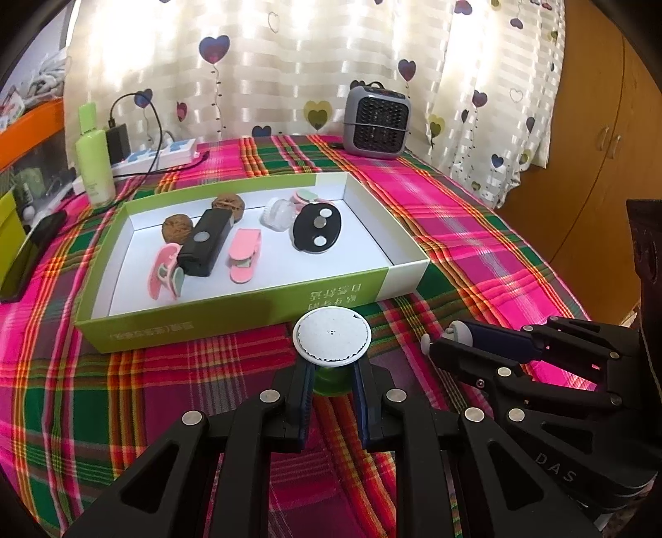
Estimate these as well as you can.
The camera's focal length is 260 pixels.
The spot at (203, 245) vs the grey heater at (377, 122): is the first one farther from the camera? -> Nope.
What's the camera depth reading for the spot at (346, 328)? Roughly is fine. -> Approximately 110mm.
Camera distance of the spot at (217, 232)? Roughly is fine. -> Approximately 181mm.
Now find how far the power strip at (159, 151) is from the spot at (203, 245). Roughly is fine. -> Approximately 310mm.
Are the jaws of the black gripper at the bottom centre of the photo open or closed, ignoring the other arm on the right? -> Closed on an object
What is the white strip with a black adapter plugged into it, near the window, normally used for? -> Powering several electrical devices
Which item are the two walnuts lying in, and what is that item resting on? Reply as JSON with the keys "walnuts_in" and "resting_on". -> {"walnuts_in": "green and white box", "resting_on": "plaid tablecloth"}
